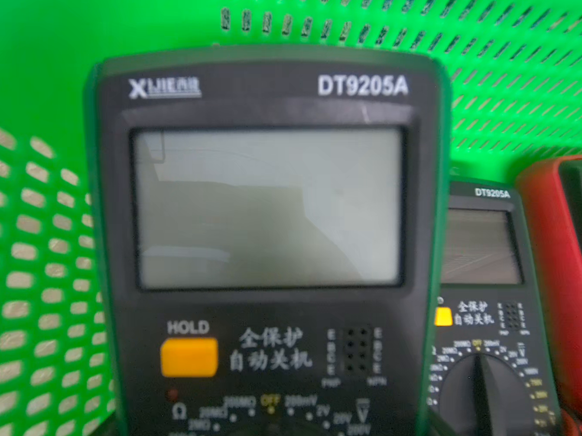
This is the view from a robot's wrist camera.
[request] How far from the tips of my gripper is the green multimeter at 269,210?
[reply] 2.6in
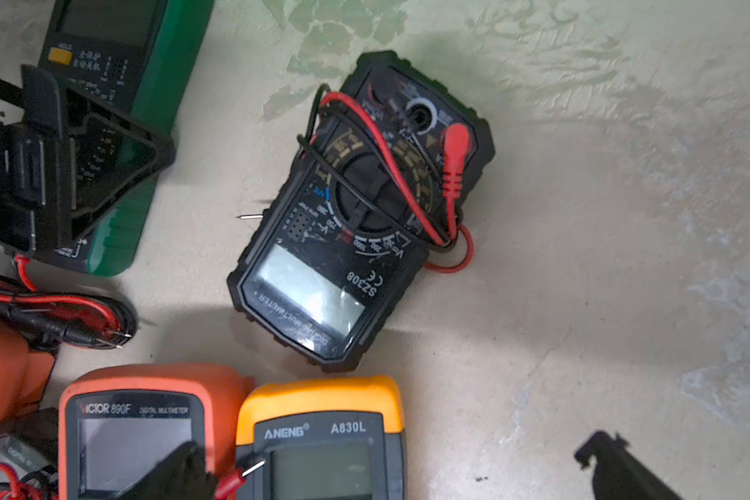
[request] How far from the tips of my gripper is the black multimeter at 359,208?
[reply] 3.6in
